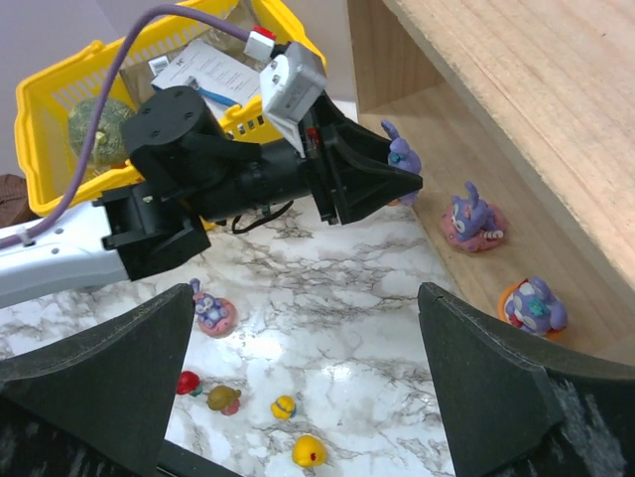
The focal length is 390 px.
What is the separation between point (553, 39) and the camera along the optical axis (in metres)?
0.230

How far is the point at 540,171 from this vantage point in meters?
0.191

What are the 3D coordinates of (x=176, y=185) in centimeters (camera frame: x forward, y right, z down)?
(31.5, -11.7, -4.5)

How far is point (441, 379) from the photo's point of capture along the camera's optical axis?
0.120m

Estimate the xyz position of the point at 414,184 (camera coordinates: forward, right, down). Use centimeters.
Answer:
(36.9, 8.9, -5.3)

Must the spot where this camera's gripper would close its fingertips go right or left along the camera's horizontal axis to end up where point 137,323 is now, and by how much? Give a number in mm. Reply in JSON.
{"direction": "left", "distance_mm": 43}

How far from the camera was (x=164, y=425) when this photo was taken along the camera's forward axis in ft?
0.394

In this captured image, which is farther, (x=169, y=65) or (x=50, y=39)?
(x=50, y=39)

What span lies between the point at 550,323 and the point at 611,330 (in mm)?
105

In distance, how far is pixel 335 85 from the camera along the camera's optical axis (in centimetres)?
83.3

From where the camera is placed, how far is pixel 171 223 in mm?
338

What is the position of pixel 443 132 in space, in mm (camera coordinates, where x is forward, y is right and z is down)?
(483, 153, -134)

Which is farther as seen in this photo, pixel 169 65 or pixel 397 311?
pixel 169 65

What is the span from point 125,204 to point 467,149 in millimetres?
377

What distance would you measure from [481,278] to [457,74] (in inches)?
8.75

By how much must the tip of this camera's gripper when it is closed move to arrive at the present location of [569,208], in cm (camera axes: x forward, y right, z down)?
(3.0, 12.2, -3.5)

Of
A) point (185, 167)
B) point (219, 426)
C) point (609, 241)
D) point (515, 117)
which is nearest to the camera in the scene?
point (609, 241)

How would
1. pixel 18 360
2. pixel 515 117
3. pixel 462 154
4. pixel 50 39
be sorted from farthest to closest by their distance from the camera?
1. pixel 50 39
2. pixel 462 154
3. pixel 515 117
4. pixel 18 360

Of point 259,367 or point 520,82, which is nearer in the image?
point 520,82

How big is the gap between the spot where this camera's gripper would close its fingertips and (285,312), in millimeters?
501

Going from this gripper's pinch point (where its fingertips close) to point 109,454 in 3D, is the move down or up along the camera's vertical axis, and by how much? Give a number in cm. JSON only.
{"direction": "down", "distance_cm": 3.0}

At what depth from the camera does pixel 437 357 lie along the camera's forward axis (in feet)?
0.408

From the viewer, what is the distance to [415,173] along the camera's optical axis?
0.373 m

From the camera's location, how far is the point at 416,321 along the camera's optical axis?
594mm

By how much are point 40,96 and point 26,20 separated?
7.13 inches

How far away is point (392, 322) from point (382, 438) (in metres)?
0.163

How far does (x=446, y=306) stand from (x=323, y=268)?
548mm
